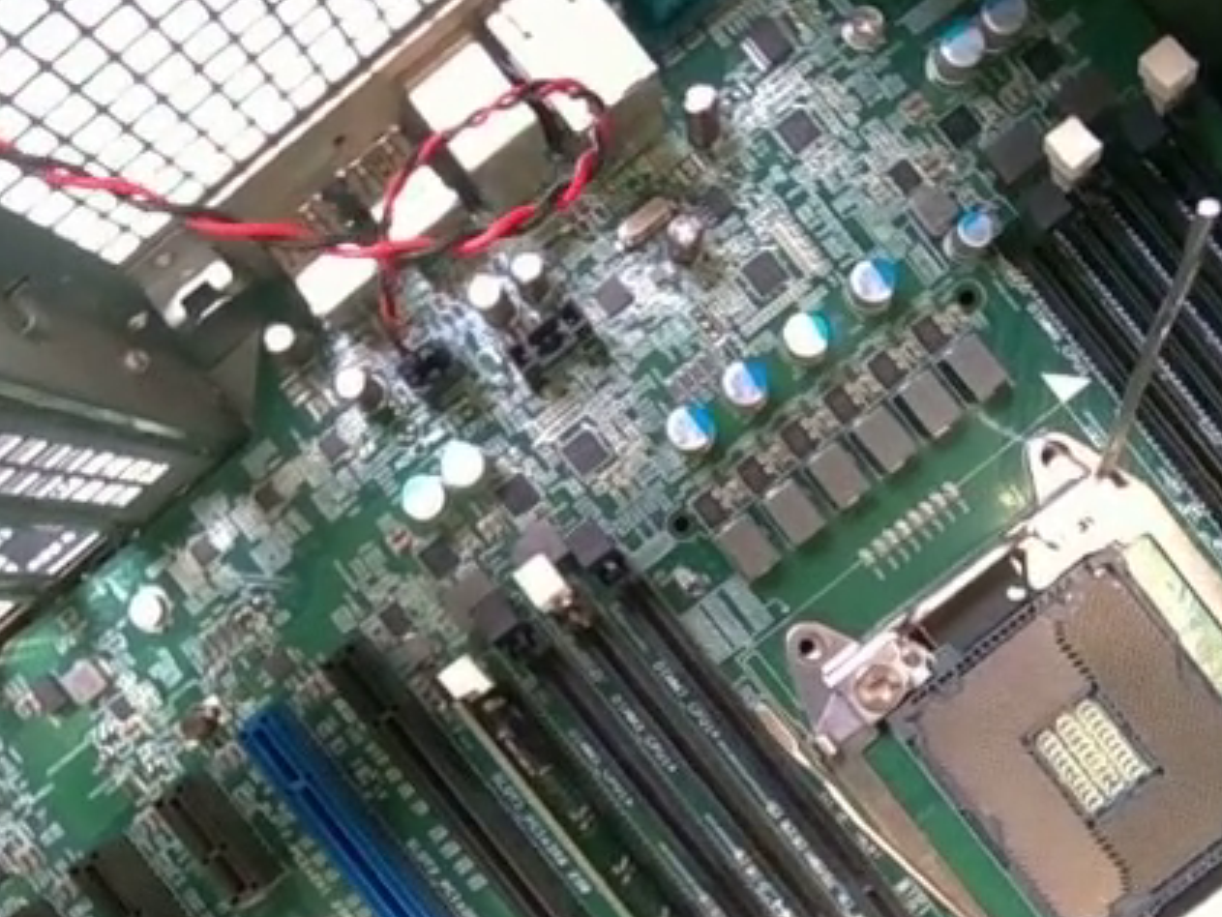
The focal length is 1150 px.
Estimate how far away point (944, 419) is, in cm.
20.4
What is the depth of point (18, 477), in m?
0.168
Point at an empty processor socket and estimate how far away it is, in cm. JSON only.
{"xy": [1087, 773], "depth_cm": 21.3}
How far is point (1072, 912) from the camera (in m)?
0.211
